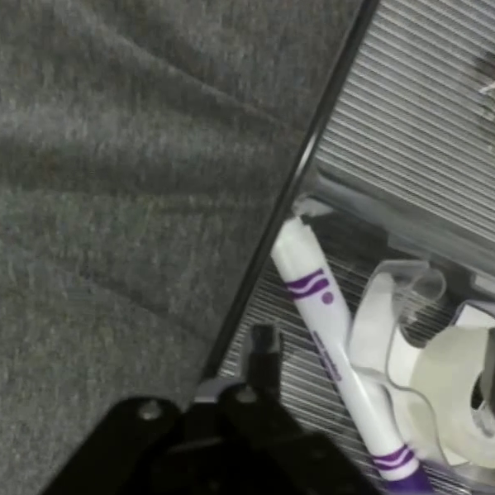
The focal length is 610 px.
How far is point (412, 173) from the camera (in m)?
0.21
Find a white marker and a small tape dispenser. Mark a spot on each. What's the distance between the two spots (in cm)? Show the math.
White marker: pixel (300, 259), depth ≈ 20.1 cm
Small tape dispenser: pixel (429, 373), depth ≈ 20.5 cm
Offset across the image ≈ 5.8 cm
Depth offset = 20.5 - 20.1 = 0.4 cm
Distance = √(offset across the image² + depth offset²) = √(5.8² + 0.4²) = 5.8 cm
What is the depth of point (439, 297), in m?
0.21
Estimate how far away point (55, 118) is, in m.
0.19
